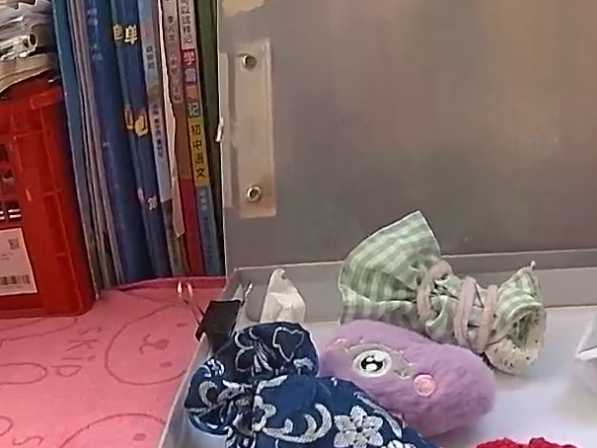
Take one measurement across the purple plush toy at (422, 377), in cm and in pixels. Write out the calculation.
Real span ~ 6.9 cm
Opposite edges: (341, 328), (482, 414)
Span in pixels = sqrt((482 - 341)**2 + (414 - 328)**2) = 165 px
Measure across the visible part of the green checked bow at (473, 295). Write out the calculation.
Real span ~ 9.5 cm
Opposite edges: (349, 256), (544, 318)
Span in pixels = sqrt((544 - 349)**2 + (318 - 256)**2) = 205 px
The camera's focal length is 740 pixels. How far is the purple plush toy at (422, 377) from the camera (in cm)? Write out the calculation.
Depth = focal length * real span / span in pixels = 740 * 6.9 / 165 = 30.9 cm
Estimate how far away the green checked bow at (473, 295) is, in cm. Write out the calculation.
Depth = focal length * real span / span in pixels = 740 * 9.5 / 205 = 34.3 cm
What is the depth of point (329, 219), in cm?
40.2
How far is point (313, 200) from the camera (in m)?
0.40
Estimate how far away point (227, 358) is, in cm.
27.1
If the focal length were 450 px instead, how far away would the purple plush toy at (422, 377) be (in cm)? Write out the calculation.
Depth = focal length * real span / span in pixels = 450 * 6.9 / 165 = 18.8 cm
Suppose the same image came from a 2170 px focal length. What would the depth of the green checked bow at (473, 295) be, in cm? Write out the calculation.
Depth = focal length * real span / span in pixels = 2170 * 9.5 / 205 = 100.6 cm
